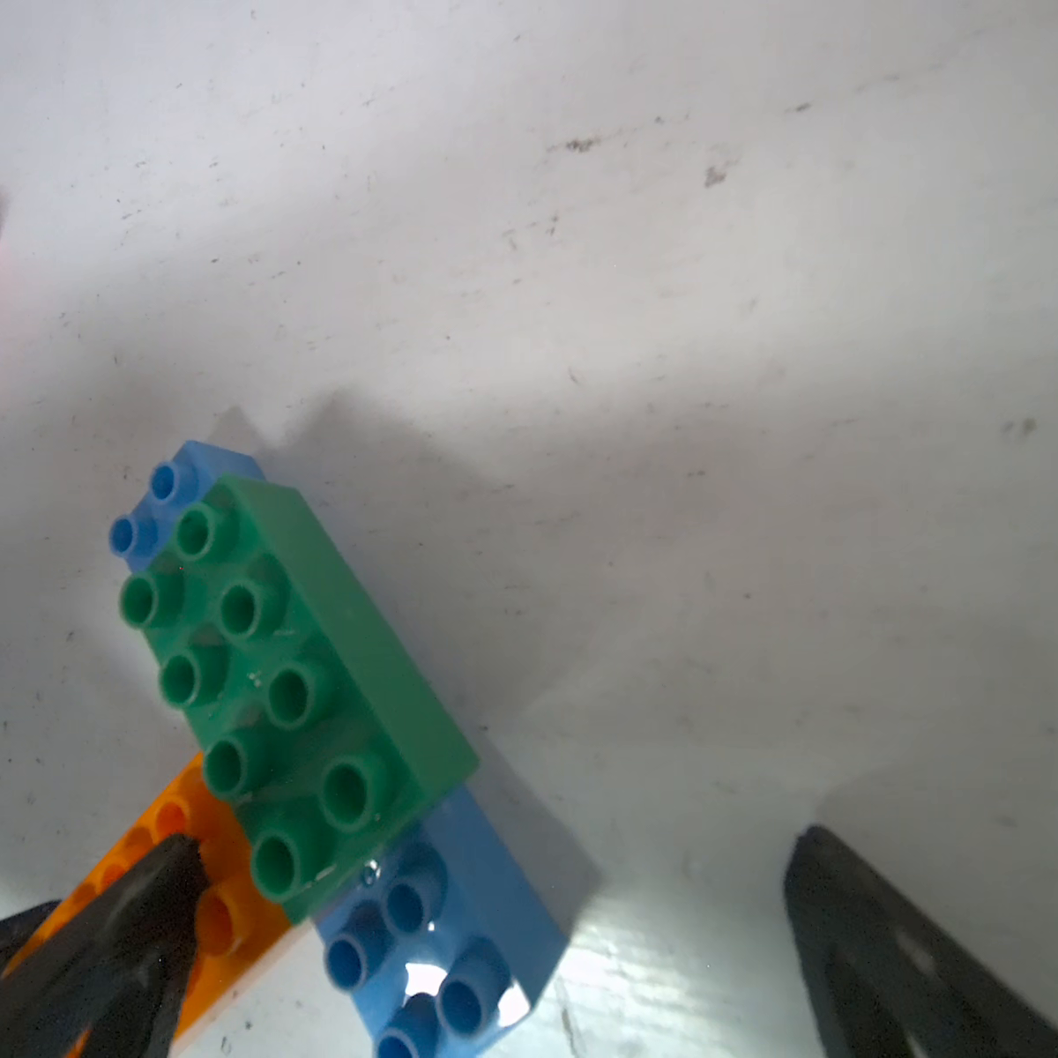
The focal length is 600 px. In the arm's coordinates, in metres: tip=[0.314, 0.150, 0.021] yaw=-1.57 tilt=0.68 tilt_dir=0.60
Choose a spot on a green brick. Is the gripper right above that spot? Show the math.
Green brick: pixel (299, 685)
Going straight down, the gripper lands at: (556, 805)
Error right in the picture ≈ -0.029 m
Error up in the picture ≈ 0.026 m
Picture right, in the arm's axes = (cos(yaw), sin(yaw)) = (cos(-1.57), sin(-1.57)) = (0.001, -1.000)
Picture up, in the arm's axes = (-sin(yaw), cos(yaw)) = (1.000, 0.001)
Move = error right × picture right + error up × picture up = -0.029 × (0.001, -1.000) + 0.026 × (1.000, 0.001) = (0.026, 0.029) m
Goal = tip + move = (0.314, 0.150) + (0.026, 0.029) = (0.340, 0.179) m
Length of the move = √(0.026² + 0.029²) = 0.039 m
Lined up (within 0.02 m)? 0.039 ≥ 0.02, so no
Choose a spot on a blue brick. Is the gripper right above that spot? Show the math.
Blue brick: pixel (444, 945)
Going straight down, the gripper lands at: (556, 805)
Error right in the picture ≈ -0.012 m
Error up in the picture ≈ -0.017 m
Picture right, in the arm's axes = (cos(yaw), sin(yaw)) = (cos(-1.57), sin(-1.57)) = (0.001, -1.000)
Picture up, in the arm's axes = (-sin(yaw), cos(yaw)) = (1.000, 0.001)
Move = error right × picture right + error up × picture up = -0.012 × (0.001, -1.000) + (-0.017) × (1.000, 0.001) = (-0.017, 0.012) m
Goal = tip + move = (0.314, 0.150) + (-0.017, 0.012) = (0.297, 0.162) m
Length of the move = √((-0.017)² + 0.012²) = 0.021 m
Lined up (within 0.02 m)? 0.021 ≥ 0.02, so no
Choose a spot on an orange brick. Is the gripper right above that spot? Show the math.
Orange brick: pixel (224, 914)
Going straight down, the gripper lands at: (556, 805)
Error right in the picture ≈ -0.039 m
Error up in the picture ≈ -0.007 m
Picture right, in the arm's axes = (cos(yaw), sin(yaw)) = (cos(-1.57), sin(-1.57)) = (0.001, -1.000)
Picture up, in the arm's axes = (-sin(yaw), cos(yaw)) = (1.000, 0.001)
Move = error right × picture right + error up × picture up = -0.039 × (0.001, -1.000) + (-0.007) × (1.000, 0.001) = (-0.007, 0.039) m
Goal = tip + move = (0.314, 0.150) + (-0.007, 0.039) = (0.307, 0.189) m
Length of the move = √((-0.007)² + 0.039²) = 0.040 m
Lined up (within 0.02 m)? 0.040 ≥ 0.02, so no
